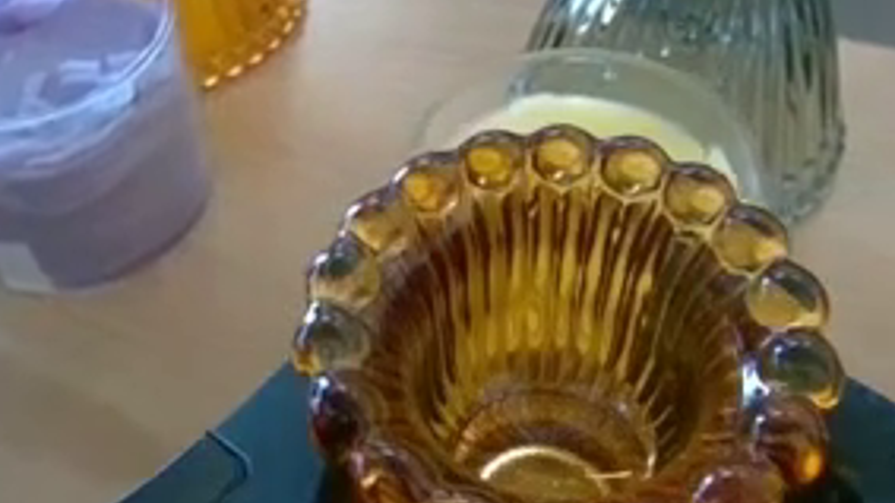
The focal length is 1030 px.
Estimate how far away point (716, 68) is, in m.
0.170
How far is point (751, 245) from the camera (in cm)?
8.2
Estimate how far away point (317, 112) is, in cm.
21.5
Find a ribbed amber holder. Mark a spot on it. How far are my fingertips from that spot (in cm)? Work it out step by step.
Where the fingertips would meet: pixel (548, 361), depth ~ 10.9 cm
Ribbed amber holder: pixel (567, 359), depth ~ 9.5 cm
Forward = object depth - fingertip depth = 9.5 - 10.9 = -1.4 cm
Right of the fingertips ~ 0.0 cm
Down from the fingertips ~ -0.3 cm
Distance = sqrt(forward**2 + right**2 + down**2) = sqrt((-1.4)**2 + 0.0**2 + (-0.3)**2) = 1.4 cm
